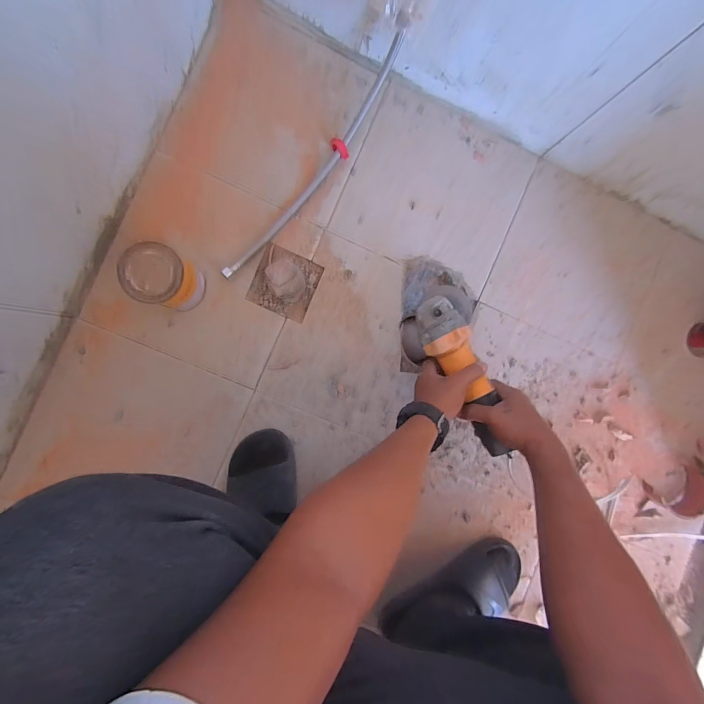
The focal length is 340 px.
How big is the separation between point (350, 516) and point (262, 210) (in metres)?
0.486

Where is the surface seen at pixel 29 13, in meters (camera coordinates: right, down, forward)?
(-0.299, -0.314, 0.314)

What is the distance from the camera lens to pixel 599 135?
0.543 metres

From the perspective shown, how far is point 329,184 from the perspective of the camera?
1.904 feet

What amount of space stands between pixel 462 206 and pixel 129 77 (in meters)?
0.528

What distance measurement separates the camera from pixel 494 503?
62.0 cm

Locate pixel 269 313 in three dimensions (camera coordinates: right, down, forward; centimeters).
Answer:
(-14.0, -6.6, 57.4)

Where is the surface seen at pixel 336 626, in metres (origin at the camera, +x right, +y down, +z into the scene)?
(-0.010, 0.186, 0.229)

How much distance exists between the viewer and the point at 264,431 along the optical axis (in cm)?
54.1

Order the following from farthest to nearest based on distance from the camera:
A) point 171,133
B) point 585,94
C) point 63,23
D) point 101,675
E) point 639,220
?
point 639,220 → point 171,133 → point 585,94 → point 63,23 → point 101,675

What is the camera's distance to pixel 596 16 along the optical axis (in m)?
0.401

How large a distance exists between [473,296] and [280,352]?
0.357 m

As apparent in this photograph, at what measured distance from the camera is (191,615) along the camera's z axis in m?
0.200

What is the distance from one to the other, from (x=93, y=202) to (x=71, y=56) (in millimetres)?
163

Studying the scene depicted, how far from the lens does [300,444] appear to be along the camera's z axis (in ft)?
1.899

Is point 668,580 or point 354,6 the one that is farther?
point 668,580

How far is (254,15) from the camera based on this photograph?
55.7cm

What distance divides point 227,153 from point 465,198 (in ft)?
1.359

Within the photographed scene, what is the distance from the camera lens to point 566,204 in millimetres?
628

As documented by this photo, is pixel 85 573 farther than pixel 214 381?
No

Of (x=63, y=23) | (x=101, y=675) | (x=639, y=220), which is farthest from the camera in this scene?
(x=639, y=220)

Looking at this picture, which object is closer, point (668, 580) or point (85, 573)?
point (85, 573)

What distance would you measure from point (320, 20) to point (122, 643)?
78.5cm
